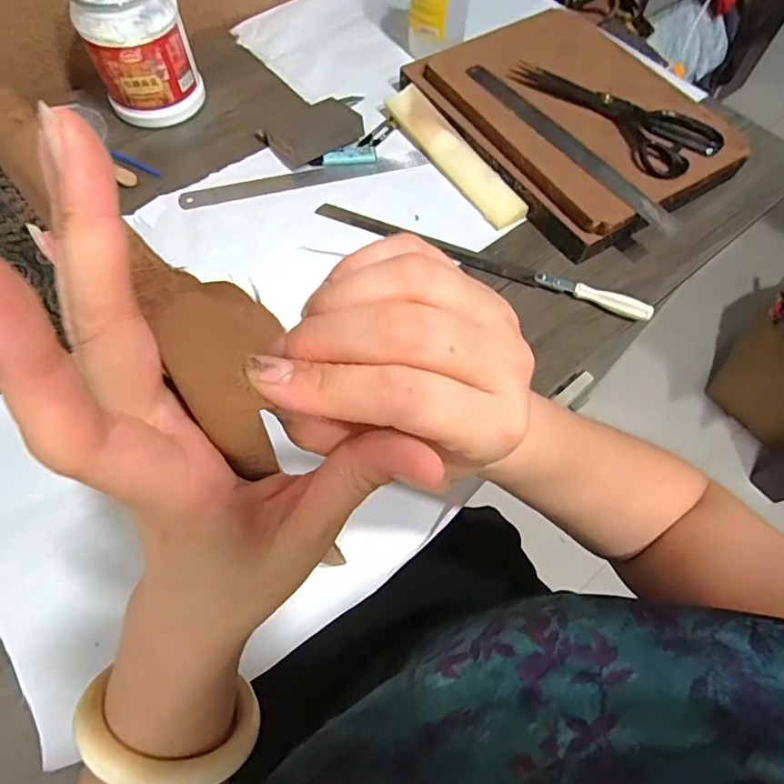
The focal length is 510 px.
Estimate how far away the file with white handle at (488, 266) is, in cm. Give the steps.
Edges: (319, 206), (652, 315)
Real size across the line of sight ≈ 37.2 cm
Size in pixels = √((652 - 319)² + (315 - 206)²) = 350 px
Depth = focal length · real size / size in pixels = 510 · 37.2 / 350 = 54.2 cm
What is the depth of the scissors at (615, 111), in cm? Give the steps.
Edges: (512, 75), (724, 145)
Real size across the line of sight ≈ 25.5 cm
Size in pixels = √((724 - 512)² + (145 - 75)²) = 223 px
Depth = focal length · real size / size in pixels = 510 · 25.5 / 223 = 58.3 cm
